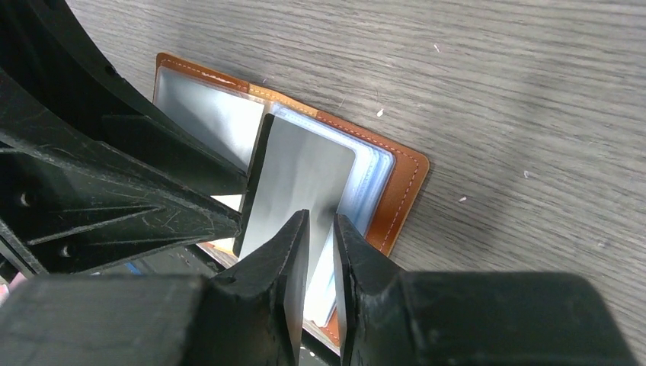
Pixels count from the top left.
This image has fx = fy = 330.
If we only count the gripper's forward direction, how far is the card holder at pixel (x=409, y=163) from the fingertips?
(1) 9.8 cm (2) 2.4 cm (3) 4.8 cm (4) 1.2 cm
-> 4
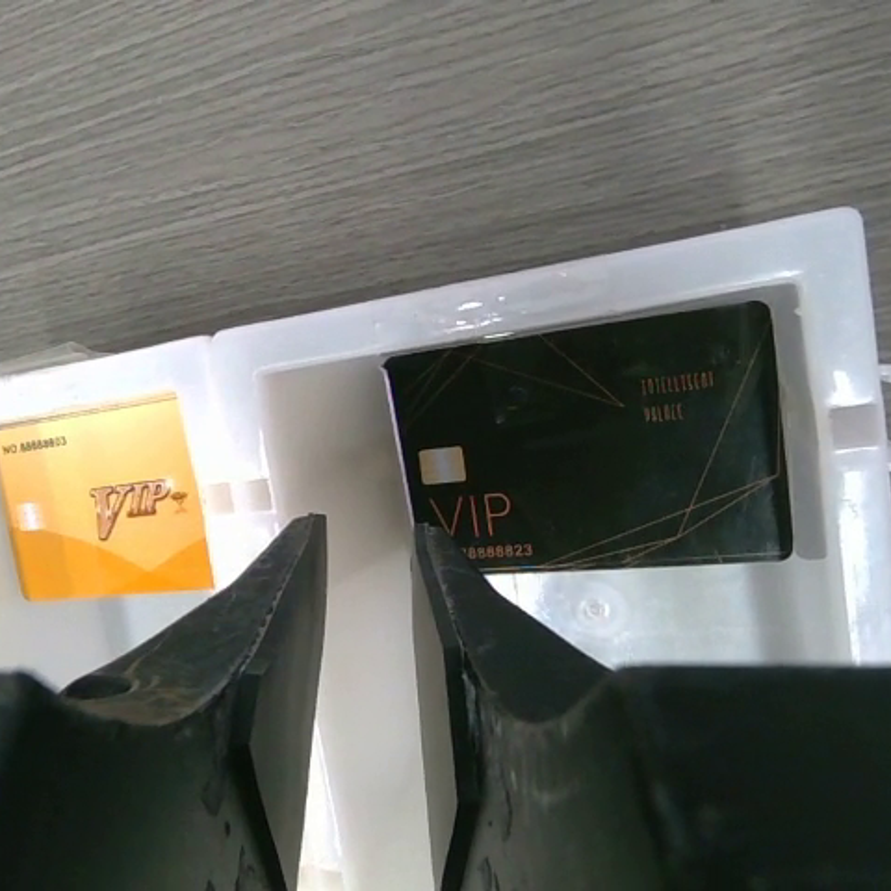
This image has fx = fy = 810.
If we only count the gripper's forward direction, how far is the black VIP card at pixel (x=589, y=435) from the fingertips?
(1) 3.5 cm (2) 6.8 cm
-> 1
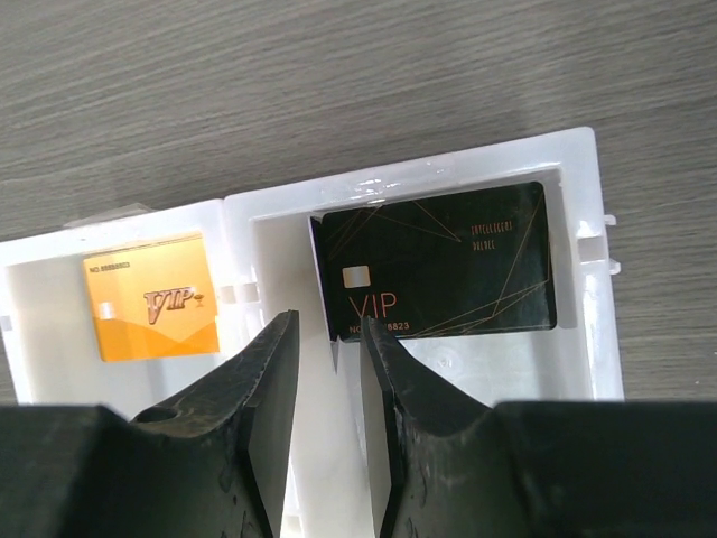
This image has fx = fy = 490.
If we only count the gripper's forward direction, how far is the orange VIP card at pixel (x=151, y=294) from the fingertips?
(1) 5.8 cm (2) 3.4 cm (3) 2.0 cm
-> 1
